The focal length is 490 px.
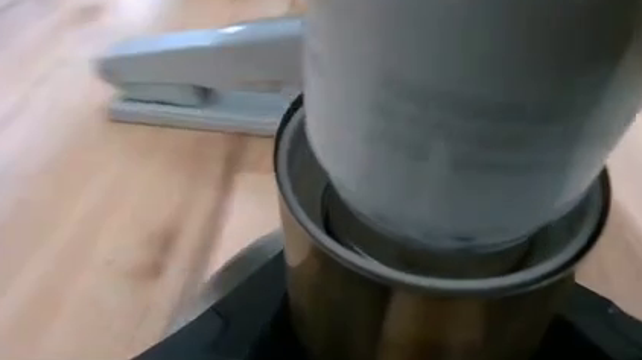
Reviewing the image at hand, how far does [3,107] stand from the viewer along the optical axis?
0.838 ft

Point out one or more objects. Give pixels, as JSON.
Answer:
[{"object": "brass-coloured metal socket", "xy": [432, 318]}]

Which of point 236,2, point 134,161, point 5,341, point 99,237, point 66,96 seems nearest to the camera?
point 5,341

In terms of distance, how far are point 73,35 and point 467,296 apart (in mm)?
334

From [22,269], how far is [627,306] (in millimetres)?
202

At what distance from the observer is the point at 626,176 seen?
0.210 metres

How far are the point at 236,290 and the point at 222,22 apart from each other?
302 mm

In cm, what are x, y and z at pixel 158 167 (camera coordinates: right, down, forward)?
(-6.8, -0.5, 21.6)

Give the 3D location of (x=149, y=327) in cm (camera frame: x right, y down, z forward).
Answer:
(-5.1, 4.4, 15.2)

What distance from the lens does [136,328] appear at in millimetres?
151

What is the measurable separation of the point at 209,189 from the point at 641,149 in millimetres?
203

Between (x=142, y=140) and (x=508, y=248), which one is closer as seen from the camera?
(x=508, y=248)

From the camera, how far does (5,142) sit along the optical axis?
0.231 meters

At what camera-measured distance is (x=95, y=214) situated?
0.192 m

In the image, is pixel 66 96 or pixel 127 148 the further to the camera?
pixel 66 96

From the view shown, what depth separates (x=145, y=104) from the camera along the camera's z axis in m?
0.242

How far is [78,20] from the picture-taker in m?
0.344

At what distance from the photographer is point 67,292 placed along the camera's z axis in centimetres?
16.3
